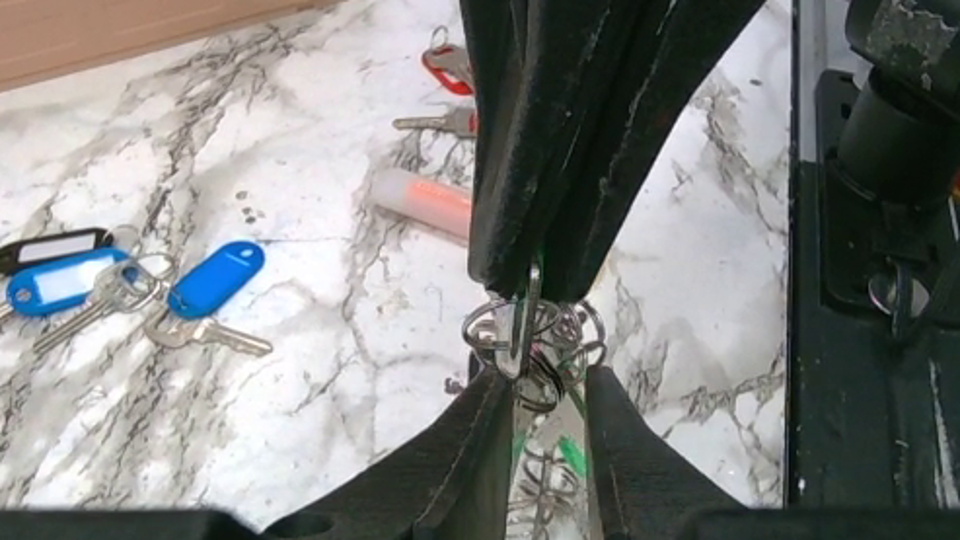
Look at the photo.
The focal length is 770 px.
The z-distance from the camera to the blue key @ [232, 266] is 34.2cm.
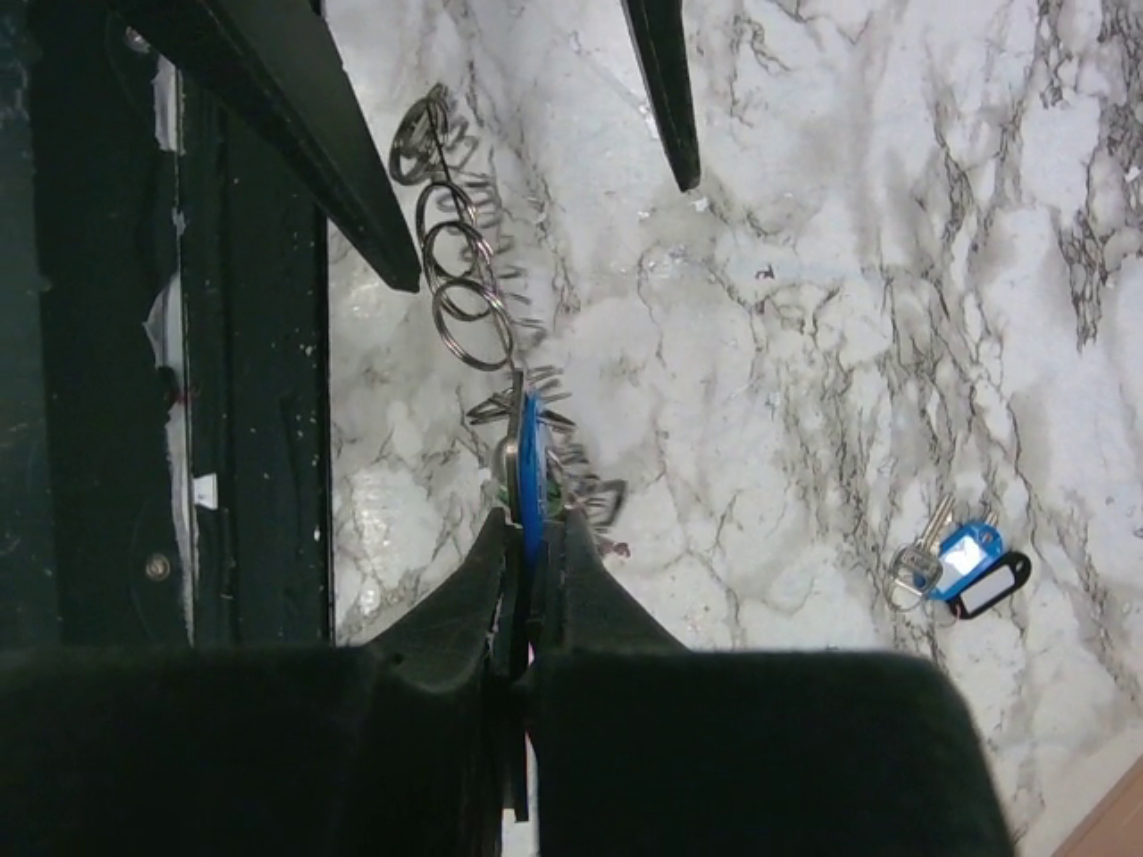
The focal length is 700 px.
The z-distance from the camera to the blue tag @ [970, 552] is 35.2cm.
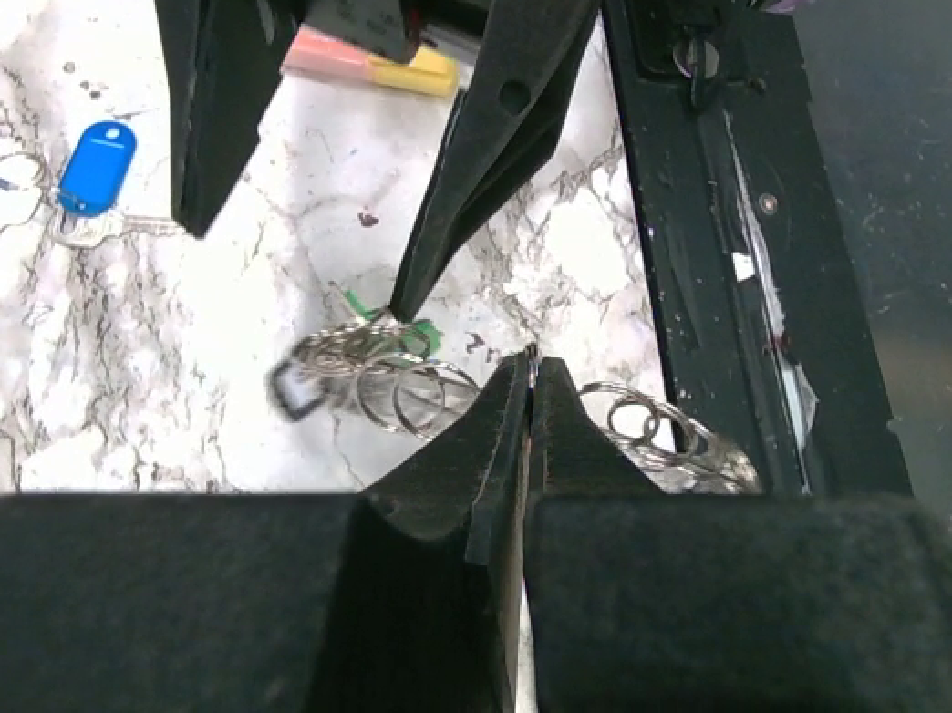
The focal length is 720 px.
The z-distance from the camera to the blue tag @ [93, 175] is 31.4cm.
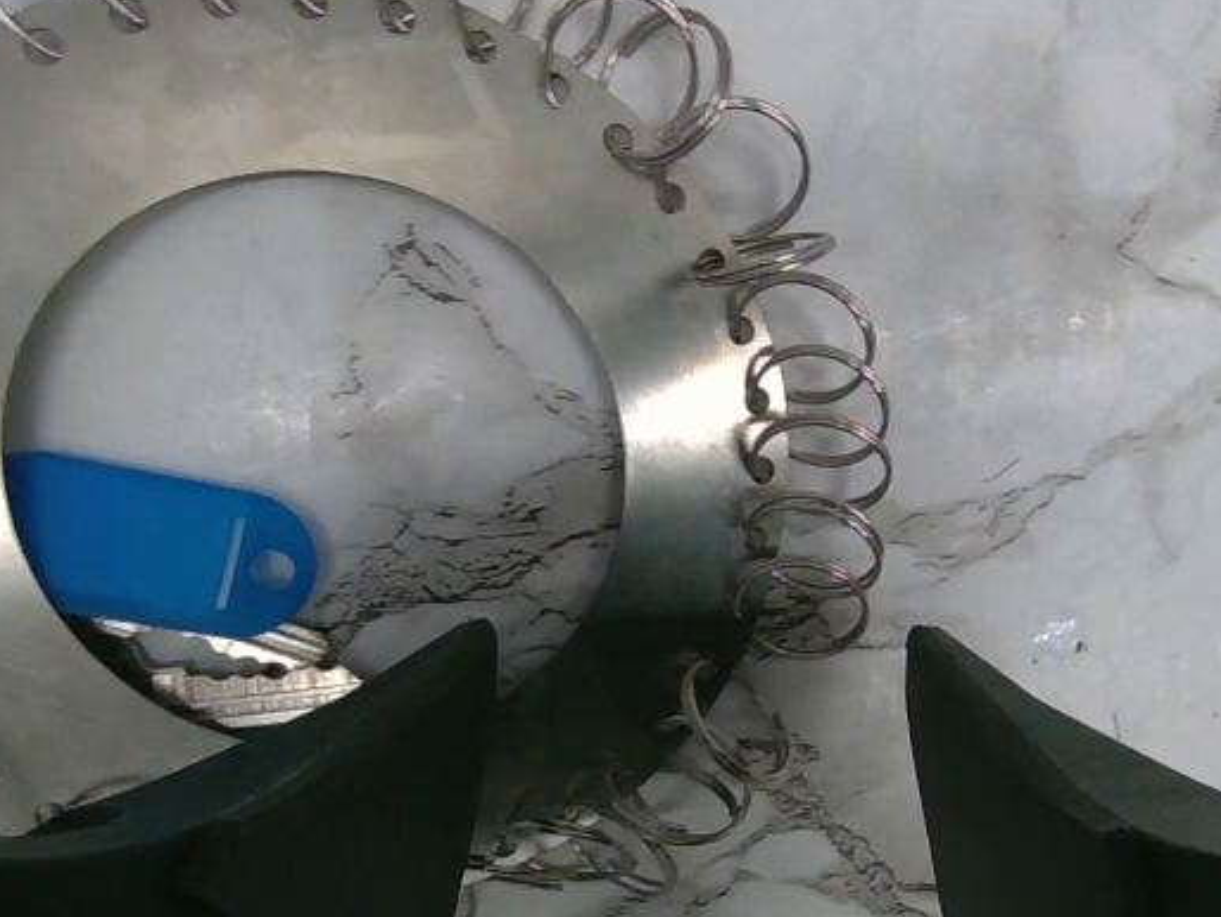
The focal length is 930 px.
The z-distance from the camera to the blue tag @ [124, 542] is 13.5cm.
